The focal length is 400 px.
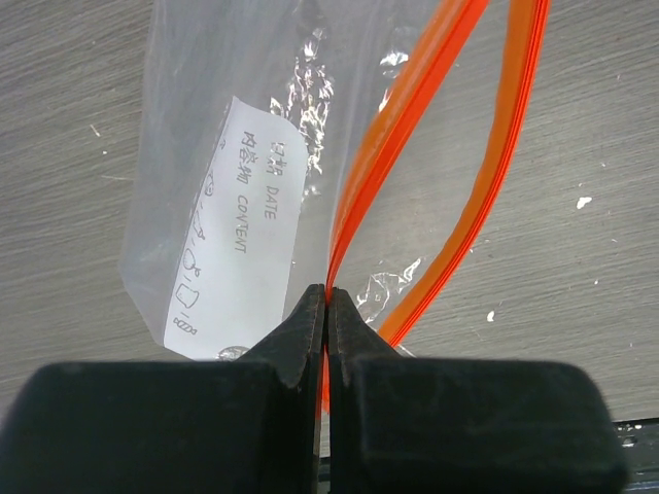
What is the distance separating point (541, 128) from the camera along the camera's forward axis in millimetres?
272

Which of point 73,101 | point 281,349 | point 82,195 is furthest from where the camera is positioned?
point 82,195

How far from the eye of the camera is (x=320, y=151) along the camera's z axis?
296mm

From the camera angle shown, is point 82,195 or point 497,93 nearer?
point 497,93

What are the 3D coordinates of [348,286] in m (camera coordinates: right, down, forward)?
(0.015, 0.030, 0.325)

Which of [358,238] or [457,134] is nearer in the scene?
[457,134]

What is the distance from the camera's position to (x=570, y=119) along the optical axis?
0.268 m

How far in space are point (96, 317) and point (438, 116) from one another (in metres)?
0.338

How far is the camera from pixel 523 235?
29.5cm

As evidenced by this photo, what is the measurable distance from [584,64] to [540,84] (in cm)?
2.8

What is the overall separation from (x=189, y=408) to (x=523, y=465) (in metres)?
0.026

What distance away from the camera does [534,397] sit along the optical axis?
0.108 feet

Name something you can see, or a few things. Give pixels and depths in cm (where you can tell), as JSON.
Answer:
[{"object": "white label", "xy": [242, 226], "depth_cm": 28.6}, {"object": "clear zip-top bag", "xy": [206, 103]}]

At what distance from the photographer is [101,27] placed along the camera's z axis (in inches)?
11.42

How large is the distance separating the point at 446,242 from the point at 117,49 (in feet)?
0.922

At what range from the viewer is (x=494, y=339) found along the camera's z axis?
1.055 feet

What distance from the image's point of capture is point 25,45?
0.301 meters

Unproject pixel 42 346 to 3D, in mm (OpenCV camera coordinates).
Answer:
(-276, 94, 384)
